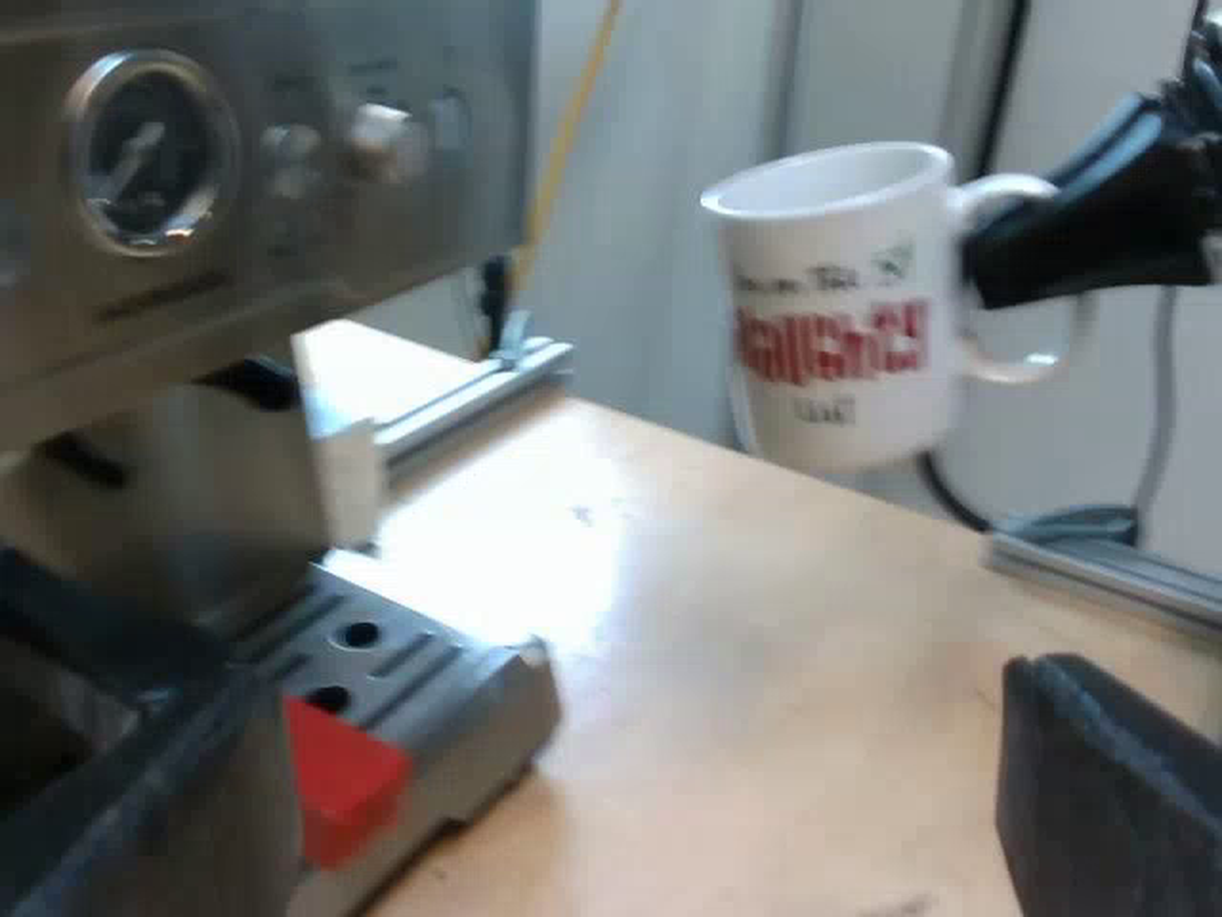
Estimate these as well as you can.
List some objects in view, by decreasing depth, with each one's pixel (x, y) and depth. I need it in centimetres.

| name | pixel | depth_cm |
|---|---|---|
| red block | [350, 784] | 21.9 |
| silver espresso machine | [201, 715] | 10.2 |

